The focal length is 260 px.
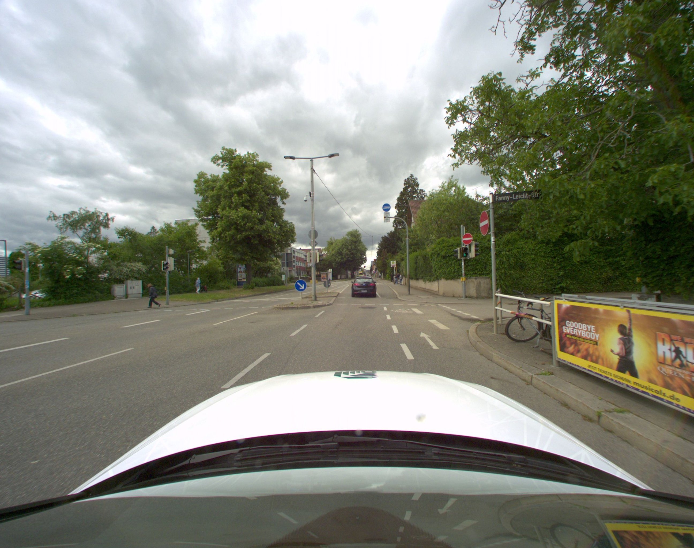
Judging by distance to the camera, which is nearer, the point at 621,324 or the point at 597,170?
the point at 621,324

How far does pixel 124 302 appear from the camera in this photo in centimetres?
1803

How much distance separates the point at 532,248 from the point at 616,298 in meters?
12.9

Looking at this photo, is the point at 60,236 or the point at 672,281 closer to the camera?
the point at 672,281

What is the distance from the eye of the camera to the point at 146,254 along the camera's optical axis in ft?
75.0

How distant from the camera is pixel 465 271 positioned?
1471 centimetres

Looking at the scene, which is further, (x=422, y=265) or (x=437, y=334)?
(x=422, y=265)

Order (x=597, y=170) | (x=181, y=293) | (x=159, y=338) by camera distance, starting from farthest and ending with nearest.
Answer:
(x=181, y=293) → (x=159, y=338) → (x=597, y=170)

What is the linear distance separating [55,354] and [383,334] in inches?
291

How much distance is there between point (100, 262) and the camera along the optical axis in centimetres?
1914

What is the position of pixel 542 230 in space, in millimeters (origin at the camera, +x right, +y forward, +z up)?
(4594, 6268, 1001)

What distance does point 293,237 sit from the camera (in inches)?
1178

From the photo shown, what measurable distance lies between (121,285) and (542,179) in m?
26.3

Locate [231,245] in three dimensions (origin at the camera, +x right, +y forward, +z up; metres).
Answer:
(-11.79, 25.35, 2.61)

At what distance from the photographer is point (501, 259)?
14.1 m

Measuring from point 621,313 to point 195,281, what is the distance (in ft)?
110

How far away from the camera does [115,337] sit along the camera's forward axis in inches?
286

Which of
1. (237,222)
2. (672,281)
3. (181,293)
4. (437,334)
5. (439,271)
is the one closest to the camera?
(672,281)

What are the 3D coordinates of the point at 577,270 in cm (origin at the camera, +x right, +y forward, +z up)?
(1200, 1382, 8)

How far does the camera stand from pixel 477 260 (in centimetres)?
1449

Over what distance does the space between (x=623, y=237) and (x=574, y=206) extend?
1.17 metres

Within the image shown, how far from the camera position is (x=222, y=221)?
23.8m

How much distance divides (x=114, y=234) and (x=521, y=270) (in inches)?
1188
